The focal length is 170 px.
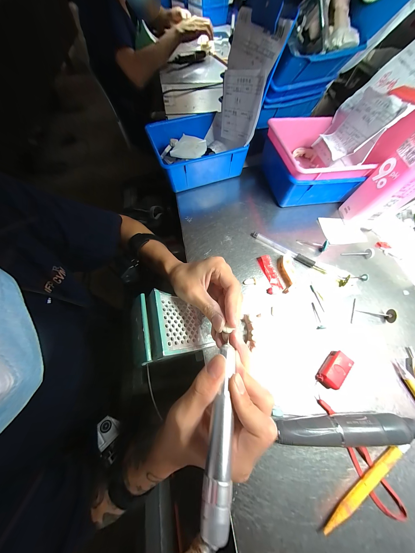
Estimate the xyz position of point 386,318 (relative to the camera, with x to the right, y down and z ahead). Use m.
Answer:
(0.267, 0.063, 0.260)

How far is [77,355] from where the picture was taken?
10.60 inches

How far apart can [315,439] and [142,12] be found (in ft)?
4.985

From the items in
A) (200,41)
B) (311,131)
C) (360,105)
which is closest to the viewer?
(360,105)

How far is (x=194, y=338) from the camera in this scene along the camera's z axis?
22.6 centimetres

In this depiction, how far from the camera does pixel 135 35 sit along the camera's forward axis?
2.288 ft

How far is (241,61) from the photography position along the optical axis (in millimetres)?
294

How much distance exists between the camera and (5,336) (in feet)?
0.269

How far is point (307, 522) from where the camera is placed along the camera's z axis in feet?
0.560

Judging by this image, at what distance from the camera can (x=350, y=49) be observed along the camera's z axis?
0.300 metres

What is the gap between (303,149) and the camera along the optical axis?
377 mm

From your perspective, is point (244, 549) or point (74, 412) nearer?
point (244, 549)

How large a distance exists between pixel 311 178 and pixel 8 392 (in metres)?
0.398

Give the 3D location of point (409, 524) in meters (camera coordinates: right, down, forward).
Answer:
(0.200, 0.245, 0.172)

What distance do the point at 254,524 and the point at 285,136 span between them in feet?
1.910

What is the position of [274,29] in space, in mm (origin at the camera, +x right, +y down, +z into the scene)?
(94, -347, 245)

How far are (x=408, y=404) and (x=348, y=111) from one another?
1.539 ft

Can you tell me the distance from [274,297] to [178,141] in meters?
0.359

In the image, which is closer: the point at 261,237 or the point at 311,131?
the point at 261,237

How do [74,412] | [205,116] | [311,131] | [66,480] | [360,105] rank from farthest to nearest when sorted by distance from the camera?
[205,116]
[311,131]
[360,105]
[74,412]
[66,480]

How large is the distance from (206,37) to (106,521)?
1.220 m

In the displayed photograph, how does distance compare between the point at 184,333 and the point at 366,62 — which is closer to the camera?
the point at 184,333

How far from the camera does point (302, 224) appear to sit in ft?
1.111
